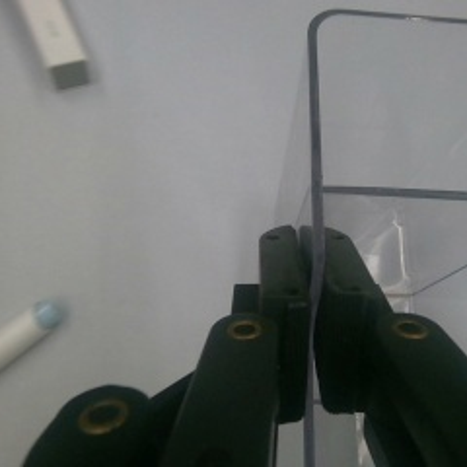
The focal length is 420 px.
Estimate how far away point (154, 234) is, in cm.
19.7
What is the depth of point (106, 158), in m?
0.20
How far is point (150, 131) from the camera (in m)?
0.22
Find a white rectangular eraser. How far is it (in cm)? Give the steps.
Pixel: (55, 34)
Opposite edges: (37, 48), (74, 32)
Span in the image = √((74 - 37)² + (48 - 32)²) = 40 px
Physical span ≈ 1.9 cm
Depth = focal length × physical span / span in the image = 420 × 1.9 / 40 = 19.9 cm
